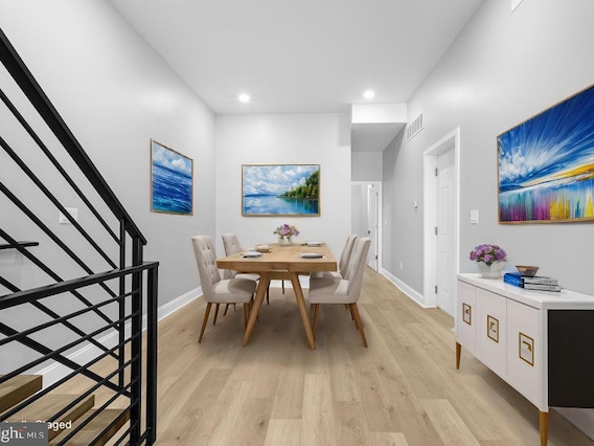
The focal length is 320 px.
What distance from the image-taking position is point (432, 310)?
3.64 m

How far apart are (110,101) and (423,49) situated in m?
2.98

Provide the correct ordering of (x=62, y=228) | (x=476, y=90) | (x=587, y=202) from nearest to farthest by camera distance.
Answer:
(x=587, y=202)
(x=62, y=228)
(x=476, y=90)

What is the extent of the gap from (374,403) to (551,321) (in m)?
1.00

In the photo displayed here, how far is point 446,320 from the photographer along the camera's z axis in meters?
3.24

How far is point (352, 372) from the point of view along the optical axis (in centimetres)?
215

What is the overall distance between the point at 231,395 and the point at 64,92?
2250mm

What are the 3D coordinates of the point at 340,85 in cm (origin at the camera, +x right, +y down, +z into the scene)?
(56, -175, 403)

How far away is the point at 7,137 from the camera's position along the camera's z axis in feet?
5.95

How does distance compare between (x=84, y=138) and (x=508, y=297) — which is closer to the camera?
(x=508, y=297)

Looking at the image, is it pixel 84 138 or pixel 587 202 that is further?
pixel 84 138

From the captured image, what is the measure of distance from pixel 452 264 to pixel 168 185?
3236mm

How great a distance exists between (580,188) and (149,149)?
3395 millimetres

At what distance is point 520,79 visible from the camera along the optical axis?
6.70 feet

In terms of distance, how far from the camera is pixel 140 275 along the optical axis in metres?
1.34

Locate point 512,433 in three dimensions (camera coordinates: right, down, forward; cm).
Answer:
(105, 103, 150)

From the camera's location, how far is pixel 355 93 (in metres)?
4.27

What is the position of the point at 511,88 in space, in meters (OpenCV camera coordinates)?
(1.49, -0.93, 2.13)

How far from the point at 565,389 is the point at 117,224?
3.12 m

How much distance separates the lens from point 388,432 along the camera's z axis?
5.04 feet

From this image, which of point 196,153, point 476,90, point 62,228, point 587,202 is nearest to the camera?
point 587,202

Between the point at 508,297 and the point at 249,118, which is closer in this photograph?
the point at 508,297

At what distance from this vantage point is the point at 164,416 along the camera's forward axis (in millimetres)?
1712
